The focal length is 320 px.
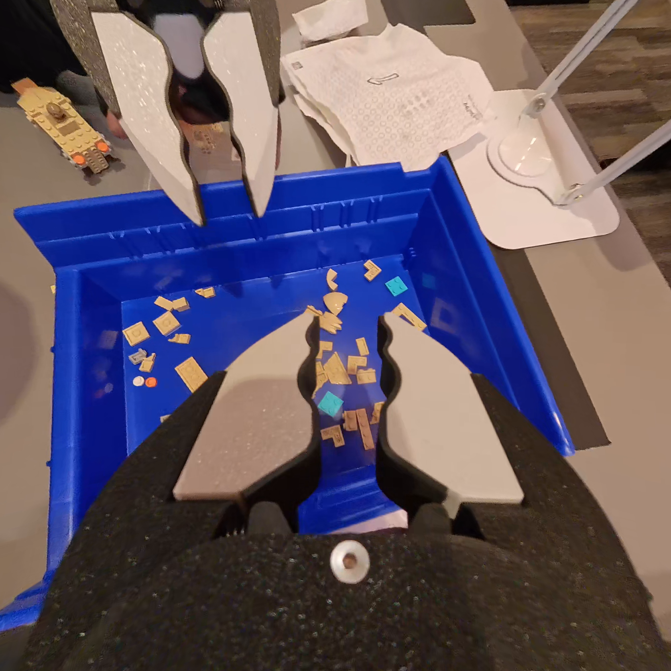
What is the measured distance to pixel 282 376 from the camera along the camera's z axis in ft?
0.304

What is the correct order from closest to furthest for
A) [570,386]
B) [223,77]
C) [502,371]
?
[223,77], [502,371], [570,386]

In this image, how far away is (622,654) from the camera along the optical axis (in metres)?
0.041

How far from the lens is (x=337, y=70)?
1.223 feet

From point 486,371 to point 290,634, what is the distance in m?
0.212

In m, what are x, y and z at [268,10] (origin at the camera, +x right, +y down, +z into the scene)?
(-0.033, -0.161, 0.165)

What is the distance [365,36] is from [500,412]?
51.4 cm

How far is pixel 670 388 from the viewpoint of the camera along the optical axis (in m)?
0.288

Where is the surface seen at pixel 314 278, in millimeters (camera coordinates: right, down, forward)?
(-19, -53, 306)

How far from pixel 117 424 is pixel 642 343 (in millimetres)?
471

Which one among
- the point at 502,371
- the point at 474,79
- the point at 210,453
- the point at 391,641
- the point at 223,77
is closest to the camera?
the point at 391,641

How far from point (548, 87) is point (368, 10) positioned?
275 mm

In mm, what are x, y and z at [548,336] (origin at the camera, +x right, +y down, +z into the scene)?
(205, 2, 301)

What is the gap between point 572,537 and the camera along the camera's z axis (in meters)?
0.055

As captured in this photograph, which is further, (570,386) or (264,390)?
(570,386)

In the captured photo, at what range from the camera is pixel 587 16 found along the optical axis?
1950mm

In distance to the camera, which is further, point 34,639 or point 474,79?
point 474,79

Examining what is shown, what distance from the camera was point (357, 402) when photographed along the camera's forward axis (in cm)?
26.9

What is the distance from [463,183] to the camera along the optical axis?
1.165ft

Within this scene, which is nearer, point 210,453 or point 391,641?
point 391,641

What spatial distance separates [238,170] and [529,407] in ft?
1.138

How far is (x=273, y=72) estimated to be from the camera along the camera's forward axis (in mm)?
171

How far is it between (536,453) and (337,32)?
0.517 m
